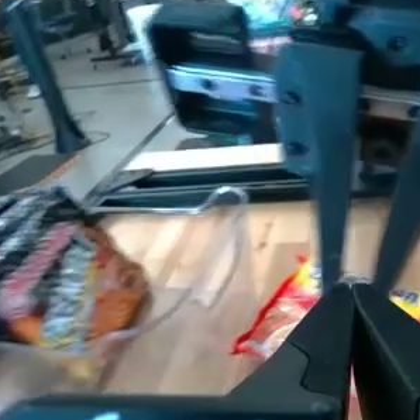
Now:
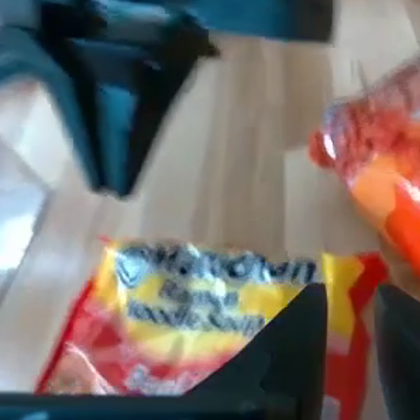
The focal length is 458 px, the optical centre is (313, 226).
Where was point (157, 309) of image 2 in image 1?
hidden
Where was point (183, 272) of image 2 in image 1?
hidden
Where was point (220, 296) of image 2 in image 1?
out of view
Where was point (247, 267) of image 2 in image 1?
out of view
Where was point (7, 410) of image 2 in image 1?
on the gripper
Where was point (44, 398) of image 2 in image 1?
on the gripper
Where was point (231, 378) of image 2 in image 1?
on the gripper
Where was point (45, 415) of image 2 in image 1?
on the gripper
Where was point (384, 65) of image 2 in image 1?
out of view
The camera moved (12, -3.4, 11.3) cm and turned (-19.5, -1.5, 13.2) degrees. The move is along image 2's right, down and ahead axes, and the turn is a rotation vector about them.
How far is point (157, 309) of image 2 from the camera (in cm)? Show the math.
Same point in image 1: hidden, so can't triangulate
Depth by eye ≈ 17.4 cm
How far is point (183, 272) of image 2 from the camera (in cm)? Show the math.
Same point in image 1: hidden, so can't triangulate
Depth by eye ≈ 17.9 cm
